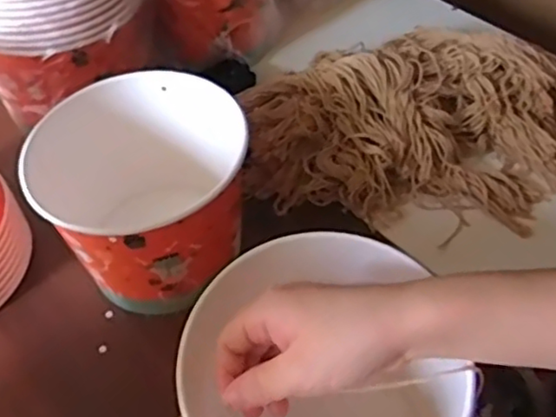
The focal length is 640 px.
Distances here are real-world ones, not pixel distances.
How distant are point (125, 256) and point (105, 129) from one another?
125 mm

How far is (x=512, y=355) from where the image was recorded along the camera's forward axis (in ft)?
1.112

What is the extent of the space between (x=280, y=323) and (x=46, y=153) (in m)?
0.259

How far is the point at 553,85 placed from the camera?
643 millimetres

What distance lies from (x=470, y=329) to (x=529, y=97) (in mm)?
391

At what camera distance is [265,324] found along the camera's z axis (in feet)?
1.126

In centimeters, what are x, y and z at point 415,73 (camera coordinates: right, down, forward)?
(14.1, -13.9, 63.9)

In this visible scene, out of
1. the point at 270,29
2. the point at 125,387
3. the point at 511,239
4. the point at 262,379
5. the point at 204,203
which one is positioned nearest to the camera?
the point at 262,379

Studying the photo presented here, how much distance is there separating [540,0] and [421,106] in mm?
624

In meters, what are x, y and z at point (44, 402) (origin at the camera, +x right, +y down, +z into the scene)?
(-0.170, 0.141, 0.489)

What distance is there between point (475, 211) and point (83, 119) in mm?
357

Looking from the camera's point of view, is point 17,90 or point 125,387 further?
point 17,90

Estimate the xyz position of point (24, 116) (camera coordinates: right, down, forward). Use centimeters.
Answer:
(-24.9, -9.2, 63.3)

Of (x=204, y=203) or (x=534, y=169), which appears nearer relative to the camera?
(x=204, y=203)

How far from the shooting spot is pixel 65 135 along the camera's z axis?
1.660 feet

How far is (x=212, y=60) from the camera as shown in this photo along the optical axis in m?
0.724

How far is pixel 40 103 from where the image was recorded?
2.023ft

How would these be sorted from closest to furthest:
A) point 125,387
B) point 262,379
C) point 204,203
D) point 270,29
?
point 262,379, point 204,203, point 125,387, point 270,29

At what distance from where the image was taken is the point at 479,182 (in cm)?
59.2

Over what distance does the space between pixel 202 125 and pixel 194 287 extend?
0.450 ft

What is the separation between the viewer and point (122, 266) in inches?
18.80

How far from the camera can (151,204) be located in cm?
57.3

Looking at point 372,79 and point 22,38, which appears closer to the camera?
point 22,38
